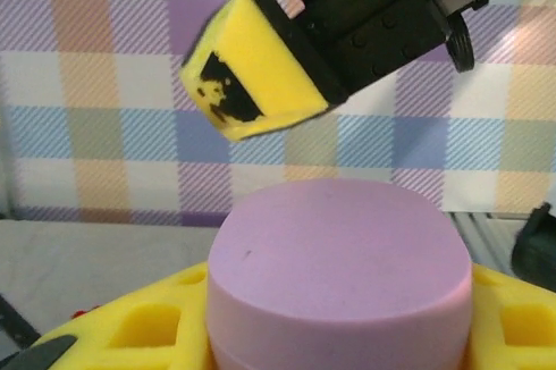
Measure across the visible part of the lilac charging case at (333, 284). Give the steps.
True size ≈ 3.6 cm
Edges: (208, 284), (471, 284)
Size in the image = 471 − 208 = 263 px
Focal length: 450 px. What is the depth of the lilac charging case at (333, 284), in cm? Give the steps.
Depth = focal length × true size ÷ size in the image = 450 × 3.6 ÷ 263 = 6.2 cm
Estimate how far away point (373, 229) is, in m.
0.075
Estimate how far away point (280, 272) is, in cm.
6.0
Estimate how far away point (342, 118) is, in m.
0.708
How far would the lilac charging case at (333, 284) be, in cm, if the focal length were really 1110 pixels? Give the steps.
Depth = focal length × true size ÷ size in the image = 1110 × 3.6 ÷ 263 = 15.2 cm
